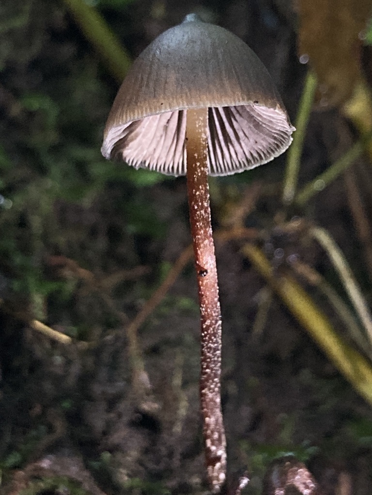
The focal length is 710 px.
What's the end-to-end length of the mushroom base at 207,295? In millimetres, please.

44

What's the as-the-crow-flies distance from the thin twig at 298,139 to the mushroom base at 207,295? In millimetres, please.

39

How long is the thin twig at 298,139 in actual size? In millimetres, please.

21

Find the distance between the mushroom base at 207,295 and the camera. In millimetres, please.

82

